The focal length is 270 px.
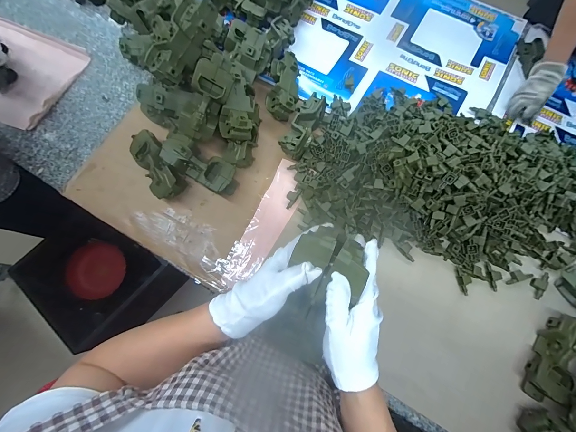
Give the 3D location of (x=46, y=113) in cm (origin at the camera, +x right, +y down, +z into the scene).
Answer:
(-65.6, -27.8, 74.8)

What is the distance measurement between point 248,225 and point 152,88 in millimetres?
385

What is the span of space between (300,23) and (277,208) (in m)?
0.592

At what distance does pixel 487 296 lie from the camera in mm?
604

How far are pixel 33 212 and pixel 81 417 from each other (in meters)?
1.005

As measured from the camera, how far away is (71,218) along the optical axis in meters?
1.030

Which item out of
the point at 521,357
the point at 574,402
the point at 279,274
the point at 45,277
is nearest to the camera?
the point at 279,274

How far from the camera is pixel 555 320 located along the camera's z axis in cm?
57.7

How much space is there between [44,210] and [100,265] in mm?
385

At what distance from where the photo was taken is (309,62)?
2.599ft

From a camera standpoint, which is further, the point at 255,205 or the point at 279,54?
the point at 279,54

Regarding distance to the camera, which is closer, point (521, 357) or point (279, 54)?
point (521, 357)

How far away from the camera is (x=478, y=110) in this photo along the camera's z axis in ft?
2.408

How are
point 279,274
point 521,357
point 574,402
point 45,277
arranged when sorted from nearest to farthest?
point 279,274 → point 574,402 → point 521,357 → point 45,277

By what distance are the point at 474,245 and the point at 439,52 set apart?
0.587m

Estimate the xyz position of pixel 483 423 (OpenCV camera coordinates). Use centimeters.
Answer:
(40.0, 42.3, 54.3)

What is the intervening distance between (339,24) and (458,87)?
0.404 m

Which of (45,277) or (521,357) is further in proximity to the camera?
(45,277)

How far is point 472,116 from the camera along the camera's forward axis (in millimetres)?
723

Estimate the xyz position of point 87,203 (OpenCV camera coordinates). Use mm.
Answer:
(-503, -32, 688)

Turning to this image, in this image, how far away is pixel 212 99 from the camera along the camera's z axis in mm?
597

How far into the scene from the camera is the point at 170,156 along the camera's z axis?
2.051 ft

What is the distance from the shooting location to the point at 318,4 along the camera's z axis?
2.742ft
